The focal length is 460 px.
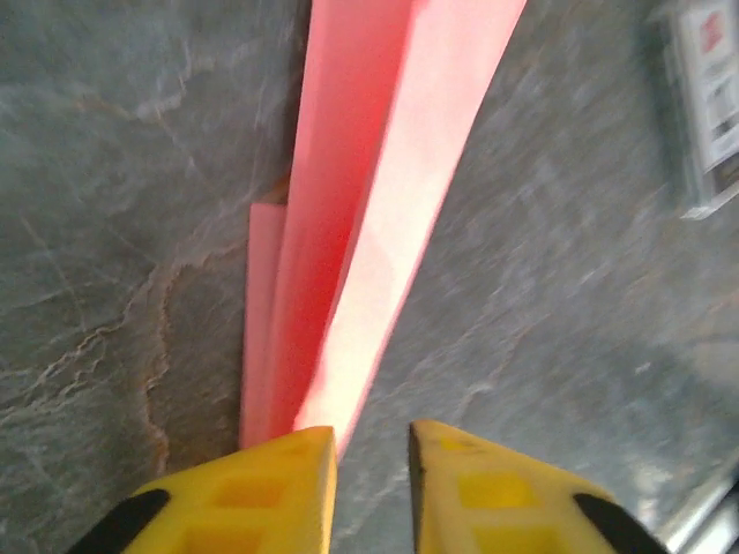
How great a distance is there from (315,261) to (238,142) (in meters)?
0.03

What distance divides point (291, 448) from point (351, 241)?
0.05 meters

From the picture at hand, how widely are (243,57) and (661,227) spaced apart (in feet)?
0.61

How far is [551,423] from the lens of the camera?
0.16 metres

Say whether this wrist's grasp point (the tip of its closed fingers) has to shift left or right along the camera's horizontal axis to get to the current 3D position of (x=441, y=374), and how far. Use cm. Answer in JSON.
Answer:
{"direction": "right", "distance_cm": 2.2}

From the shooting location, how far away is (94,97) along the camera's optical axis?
86mm

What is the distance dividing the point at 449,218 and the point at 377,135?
0.04 metres

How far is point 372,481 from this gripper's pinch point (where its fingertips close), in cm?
3.5

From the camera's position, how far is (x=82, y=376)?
0.284ft

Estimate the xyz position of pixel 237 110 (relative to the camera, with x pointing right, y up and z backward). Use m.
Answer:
(-0.028, 0.037, -0.100)

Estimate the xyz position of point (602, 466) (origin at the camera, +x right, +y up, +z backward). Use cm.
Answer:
(9.4, -7.5, -17.8)

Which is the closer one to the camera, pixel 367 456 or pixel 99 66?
pixel 99 66

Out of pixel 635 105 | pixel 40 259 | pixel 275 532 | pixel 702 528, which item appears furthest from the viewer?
pixel 702 528

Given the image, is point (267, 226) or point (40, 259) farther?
point (267, 226)

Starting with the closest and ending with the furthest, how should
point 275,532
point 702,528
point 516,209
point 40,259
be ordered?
point 275,532 → point 40,259 → point 516,209 → point 702,528

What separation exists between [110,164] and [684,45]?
21.5 centimetres

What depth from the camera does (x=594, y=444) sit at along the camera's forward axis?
175 millimetres

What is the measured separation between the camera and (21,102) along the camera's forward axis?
3.18 inches

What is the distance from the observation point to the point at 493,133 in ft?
0.47

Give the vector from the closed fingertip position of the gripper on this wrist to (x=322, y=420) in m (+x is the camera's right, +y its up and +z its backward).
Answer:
(-0.011, 0.000, -0.016)

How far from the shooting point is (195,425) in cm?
9.8

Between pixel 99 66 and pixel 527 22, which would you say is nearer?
pixel 99 66

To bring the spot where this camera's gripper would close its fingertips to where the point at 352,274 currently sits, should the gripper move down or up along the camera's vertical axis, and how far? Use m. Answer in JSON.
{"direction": "up", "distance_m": 0.036}

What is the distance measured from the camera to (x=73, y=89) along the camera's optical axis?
8.5cm

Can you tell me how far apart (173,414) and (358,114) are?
7.9cm

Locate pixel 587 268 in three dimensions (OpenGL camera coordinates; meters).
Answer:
(0.084, 0.004, -0.169)

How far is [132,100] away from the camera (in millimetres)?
90
